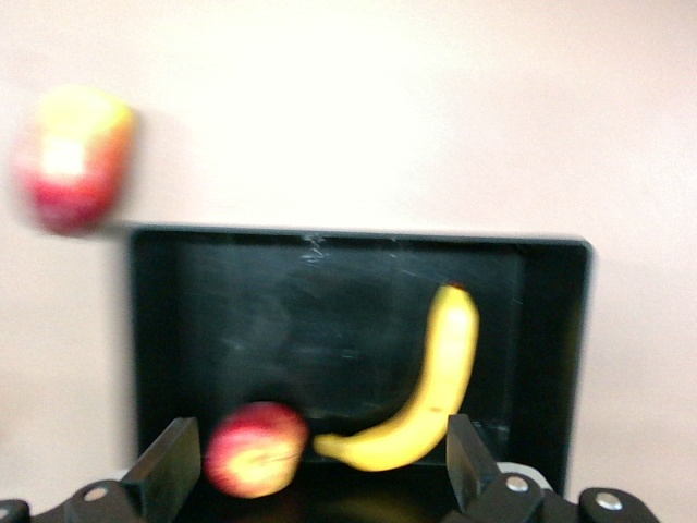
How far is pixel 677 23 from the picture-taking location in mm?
355

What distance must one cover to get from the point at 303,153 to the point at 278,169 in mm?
27

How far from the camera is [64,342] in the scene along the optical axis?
403 mm

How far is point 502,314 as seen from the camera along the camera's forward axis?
39.4 cm

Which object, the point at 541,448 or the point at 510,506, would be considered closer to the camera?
the point at 510,506

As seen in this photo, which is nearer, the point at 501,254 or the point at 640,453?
the point at 501,254

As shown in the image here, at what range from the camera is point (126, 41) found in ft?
1.182

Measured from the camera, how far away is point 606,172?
374 millimetres

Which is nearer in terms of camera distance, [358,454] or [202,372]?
[358,454]

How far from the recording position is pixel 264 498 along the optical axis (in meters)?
0.369

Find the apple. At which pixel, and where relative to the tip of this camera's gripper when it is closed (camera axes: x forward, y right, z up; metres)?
(257, 450), offset (0.175, -0.066, -0.087)

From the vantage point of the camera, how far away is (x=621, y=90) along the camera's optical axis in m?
0.364

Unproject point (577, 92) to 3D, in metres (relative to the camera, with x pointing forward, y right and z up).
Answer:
(0.364, 0.197, 0.152)

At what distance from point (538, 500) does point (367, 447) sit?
0.296 metres

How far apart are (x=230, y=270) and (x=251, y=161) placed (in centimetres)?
10.1

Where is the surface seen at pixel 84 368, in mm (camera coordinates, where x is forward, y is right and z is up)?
(407, -261, -100)

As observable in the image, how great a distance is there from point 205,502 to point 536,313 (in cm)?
32.9

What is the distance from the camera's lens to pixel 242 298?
0.395 metres
